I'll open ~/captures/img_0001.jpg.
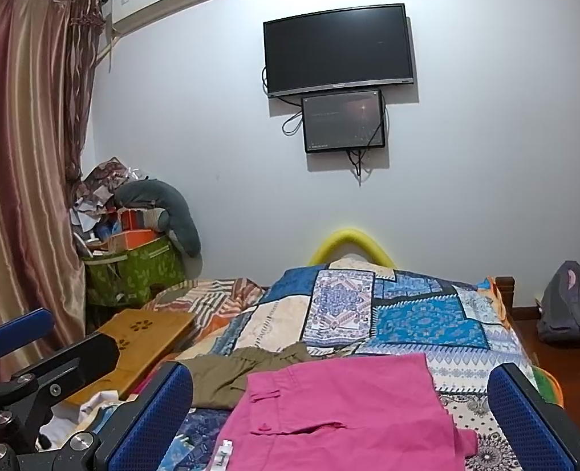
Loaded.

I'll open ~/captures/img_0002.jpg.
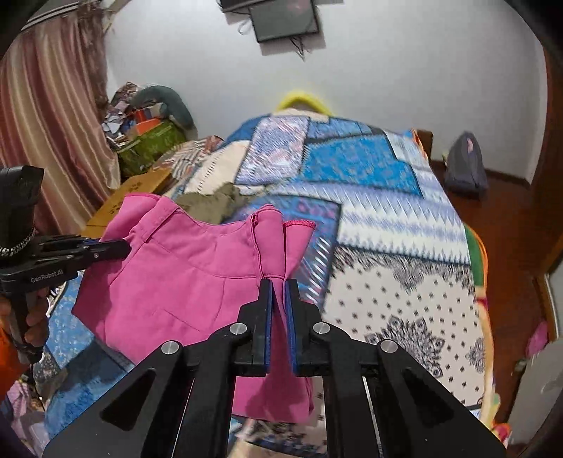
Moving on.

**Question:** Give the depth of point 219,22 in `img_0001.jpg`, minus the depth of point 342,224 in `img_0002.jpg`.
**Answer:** 147 cm

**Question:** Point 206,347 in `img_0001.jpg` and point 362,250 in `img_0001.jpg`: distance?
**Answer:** 111 cm

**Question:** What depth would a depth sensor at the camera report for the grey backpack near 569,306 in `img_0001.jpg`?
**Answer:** 126 cm

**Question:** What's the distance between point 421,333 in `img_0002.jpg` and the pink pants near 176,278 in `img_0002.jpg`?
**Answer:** 27 cm

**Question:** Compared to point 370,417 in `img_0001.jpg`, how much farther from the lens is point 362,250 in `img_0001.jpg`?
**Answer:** 135 cm

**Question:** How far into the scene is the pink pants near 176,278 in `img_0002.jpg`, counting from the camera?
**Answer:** 18 cm

